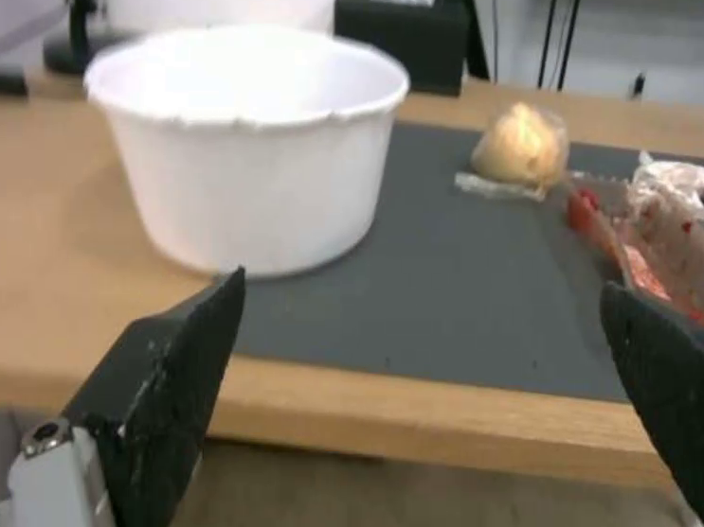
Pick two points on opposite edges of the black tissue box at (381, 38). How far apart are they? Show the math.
Actual span ≈ 19.2 cm
Edge pixels: (335, 33), (465, 49)
Apparent span = √((465 − 335)² + (49 − 33)²) = 131 px
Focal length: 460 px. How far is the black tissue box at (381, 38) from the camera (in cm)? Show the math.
Depth = focal length × actual span / apparent span = 460 × 19.2 / 131 = 67.4 cm
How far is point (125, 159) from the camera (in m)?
0.309
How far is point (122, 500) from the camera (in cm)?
7.5
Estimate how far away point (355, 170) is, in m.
0.315
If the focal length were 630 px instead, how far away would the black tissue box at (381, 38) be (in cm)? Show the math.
Depth = focal length × actual span / apparent span = 630 × 19.2 / 131 = 92.3 cm
